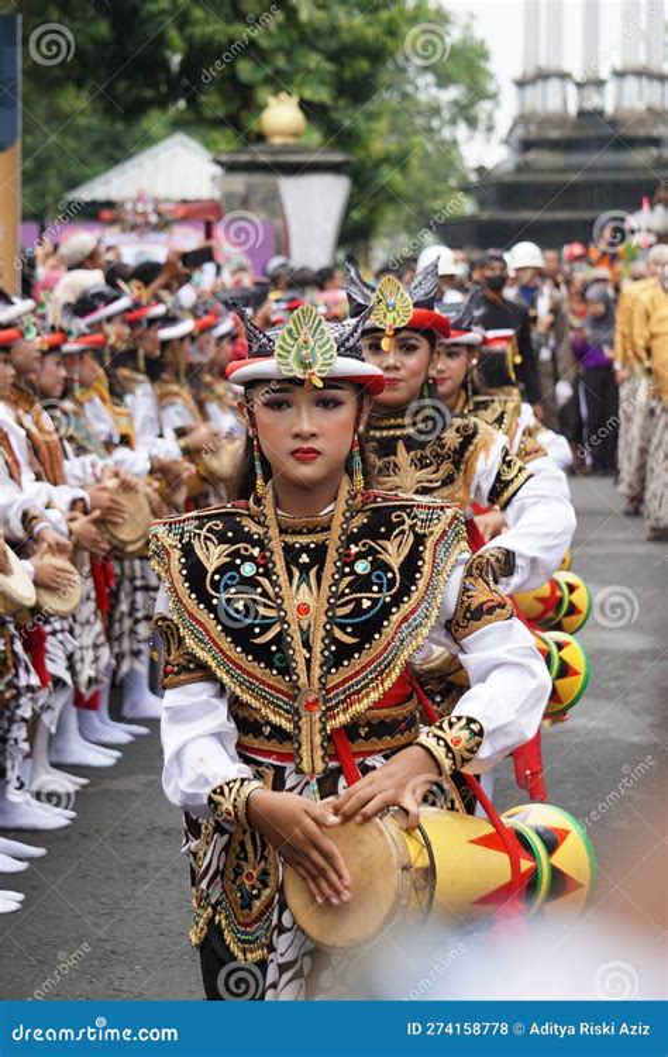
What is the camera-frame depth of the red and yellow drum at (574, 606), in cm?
828.9
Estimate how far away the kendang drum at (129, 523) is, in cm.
943.8
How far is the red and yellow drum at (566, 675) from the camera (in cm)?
723.8
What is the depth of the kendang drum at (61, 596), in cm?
771.9
